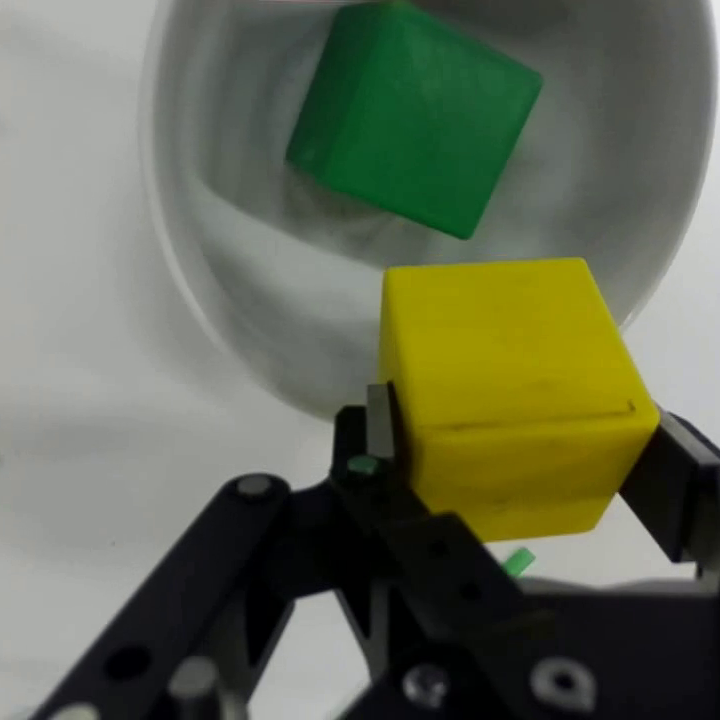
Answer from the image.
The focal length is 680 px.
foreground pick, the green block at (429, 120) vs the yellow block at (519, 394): yellow block
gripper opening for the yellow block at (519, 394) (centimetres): 5.2
